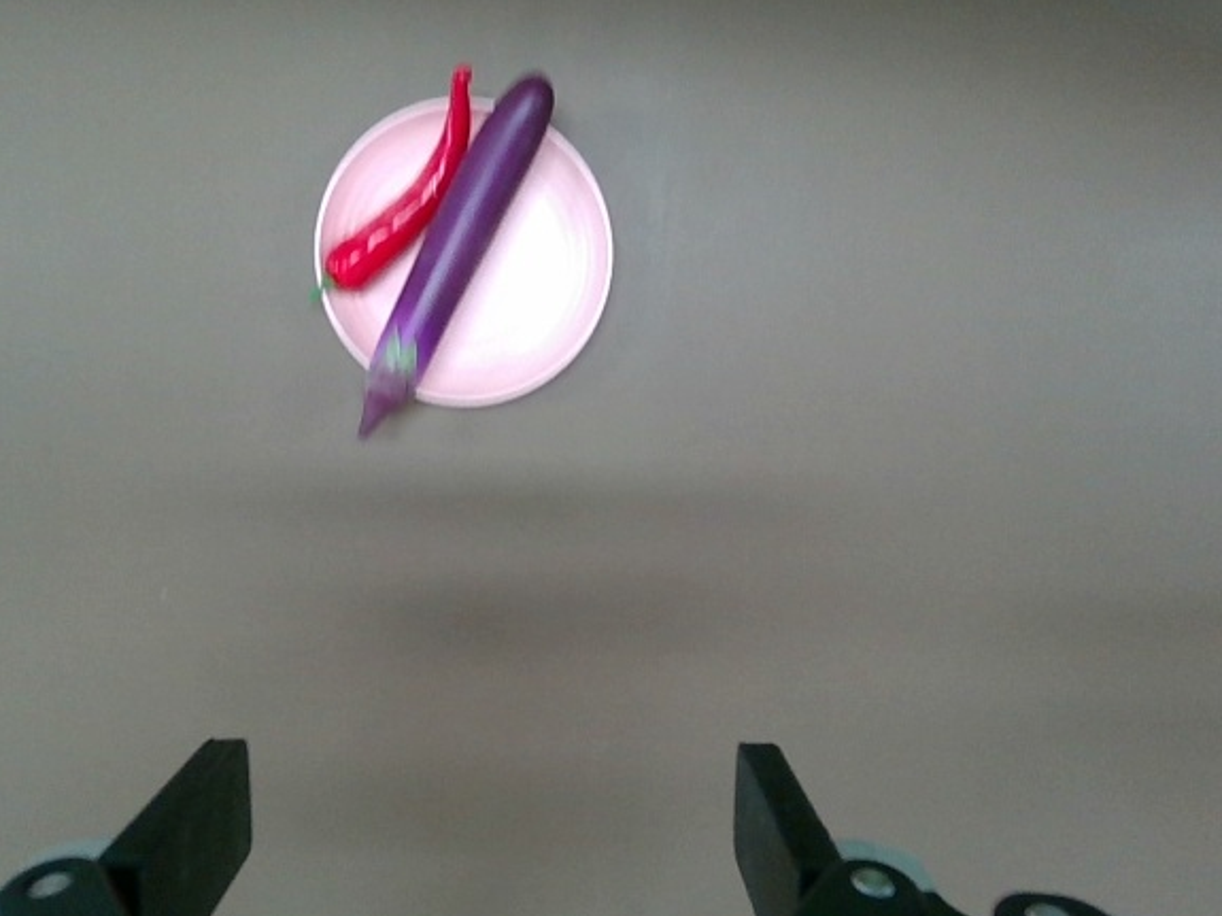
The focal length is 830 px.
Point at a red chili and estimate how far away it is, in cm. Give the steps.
Location: (355, 262)
Opposite edges: (344, 288), (469, 106)
Apparent size = √((469 - 344)² + (288 - 106)²) = 221 px
Real size ≈ 14.4 cm
Depth = focal length · real size / apparent size = 830 · 14.4 / 221 = 54.1 cm
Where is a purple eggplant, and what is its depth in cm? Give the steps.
Location: (502, 151)
Opposite edges: (359, 431), (540, 75)
Apparent size = √((540 - 359)² + (431 - 75)²) = 399 px
Real size ≈ 26.4 cm
Depth = focal length · real size / apparent size = 830 · 26.4 / 399 = 54.9 cm
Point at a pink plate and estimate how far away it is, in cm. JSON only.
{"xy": [525, 319], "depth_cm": 56.9}
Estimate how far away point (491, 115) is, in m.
0.524
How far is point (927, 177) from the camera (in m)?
0.564
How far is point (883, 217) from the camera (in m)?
0.568
